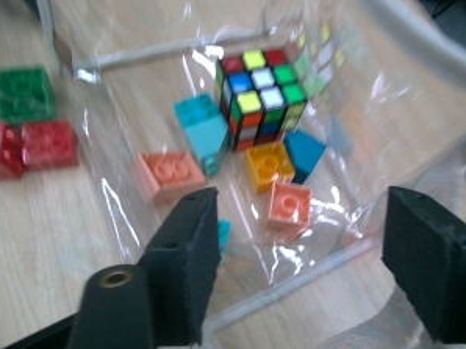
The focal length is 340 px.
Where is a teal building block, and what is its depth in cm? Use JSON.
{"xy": [304, 147], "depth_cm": 27.6}
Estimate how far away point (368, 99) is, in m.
0.352
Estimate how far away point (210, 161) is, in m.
0.255
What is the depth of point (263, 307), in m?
0.252
